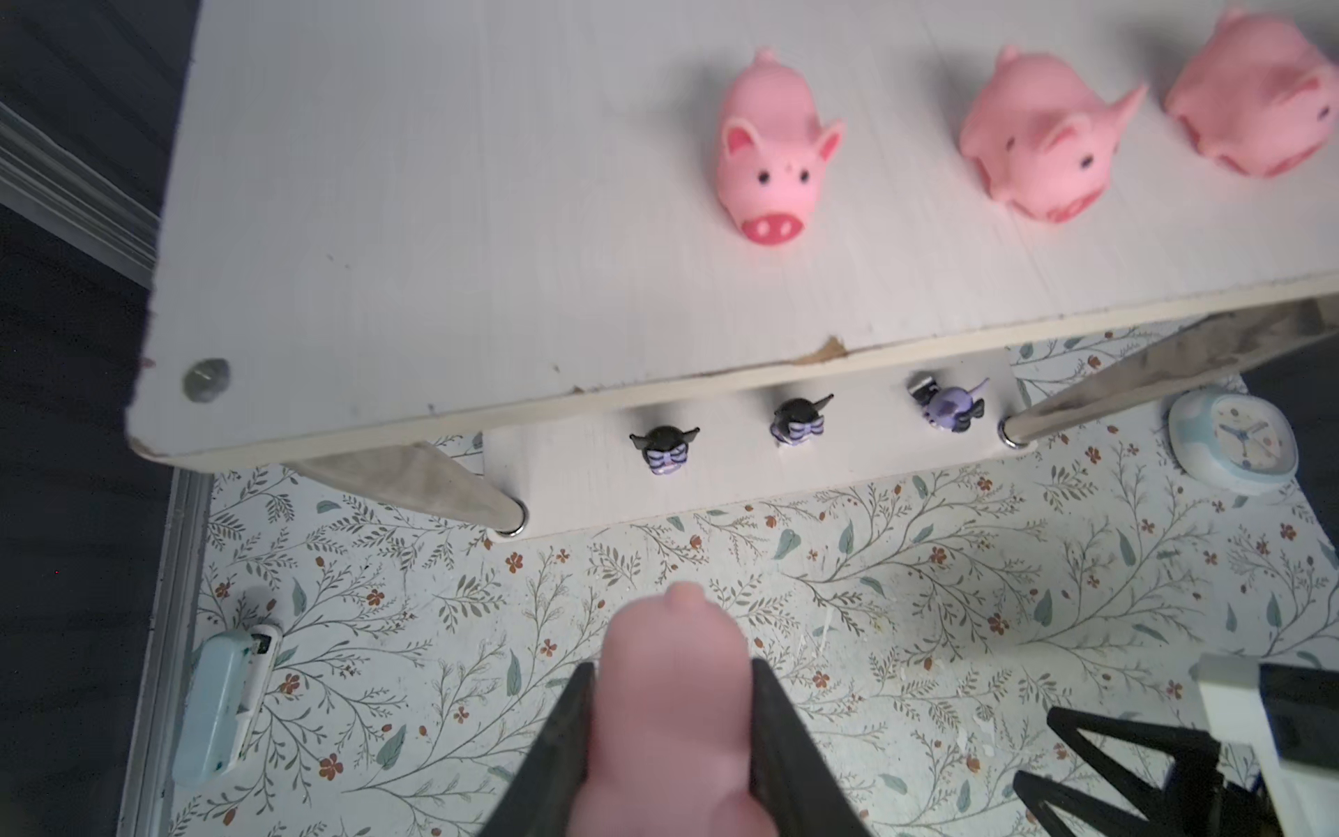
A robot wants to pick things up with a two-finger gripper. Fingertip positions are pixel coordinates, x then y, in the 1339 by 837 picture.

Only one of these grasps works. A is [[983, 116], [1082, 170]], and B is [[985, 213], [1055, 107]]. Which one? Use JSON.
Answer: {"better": "B", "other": "too_narrow"}

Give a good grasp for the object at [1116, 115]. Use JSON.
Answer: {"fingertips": [[973, 63], [1082, 254]]}

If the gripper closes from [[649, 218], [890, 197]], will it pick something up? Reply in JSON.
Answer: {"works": true}

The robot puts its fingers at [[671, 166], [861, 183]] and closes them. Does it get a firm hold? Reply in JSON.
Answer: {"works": true}

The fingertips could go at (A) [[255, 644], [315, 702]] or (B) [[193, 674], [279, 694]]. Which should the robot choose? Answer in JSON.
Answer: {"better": "B", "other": "finger_hits_object"}

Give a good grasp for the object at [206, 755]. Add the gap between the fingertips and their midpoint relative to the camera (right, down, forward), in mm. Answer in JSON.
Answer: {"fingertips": [[229, 612], [289, 665]], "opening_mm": 71, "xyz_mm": [-352, 176, 401]}

